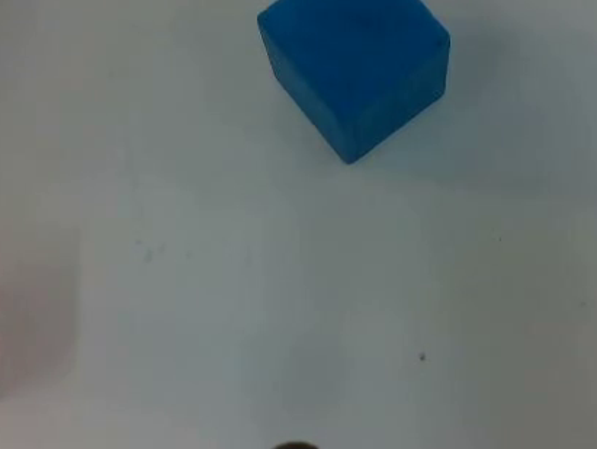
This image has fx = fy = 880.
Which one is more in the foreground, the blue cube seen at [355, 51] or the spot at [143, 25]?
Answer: Looking at the blue cube seen at [355, 51] and the spot at [143, 25], what sits nearer the lens is the blue cube seen at [355, 51].
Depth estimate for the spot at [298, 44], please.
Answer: From the viewpoint of this photo, the spot at [298, 44] is 31.1 centimeters away.
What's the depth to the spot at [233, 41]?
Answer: Looking through the camera, the spot at [233, 41] is about 37.3 centimeters away.
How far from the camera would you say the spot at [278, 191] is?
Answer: Measured from the camera, the spot at [278, 191] is 35.3 centimeters away.
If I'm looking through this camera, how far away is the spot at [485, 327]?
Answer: The range from the camera to the spot at [485, 327] is 32.9 centimeters.
